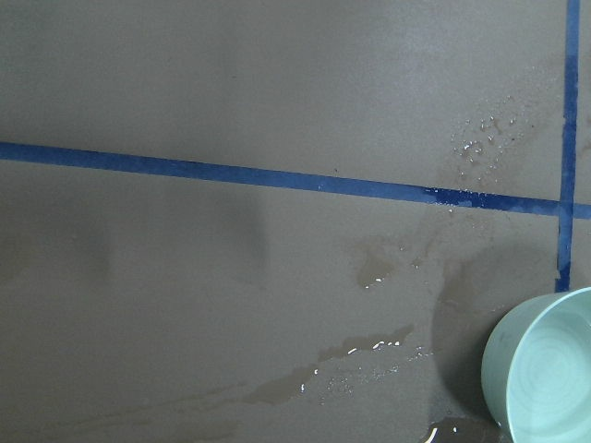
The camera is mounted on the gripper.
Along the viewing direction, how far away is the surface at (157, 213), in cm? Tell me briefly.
The camera is separated from the surface at (157, 213) by 24.8 cm.

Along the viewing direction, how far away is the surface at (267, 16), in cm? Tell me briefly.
The camera is separated from the surface at (267, 16) by 26.0 cm.

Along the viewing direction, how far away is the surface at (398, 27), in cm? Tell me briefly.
The camera is separated from the surface at (398, 27) by 27.2 cm.

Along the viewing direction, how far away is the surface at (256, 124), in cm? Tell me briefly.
The camera is separated from the surface at (256, 124) by 25.7 cm.

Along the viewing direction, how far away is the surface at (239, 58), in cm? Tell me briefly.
The camera is separated from the surface at (239, 58) by 25.7 cm.

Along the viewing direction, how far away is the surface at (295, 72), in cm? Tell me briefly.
The camera is separated from the surface at (295, 72) by 26.2 cm.

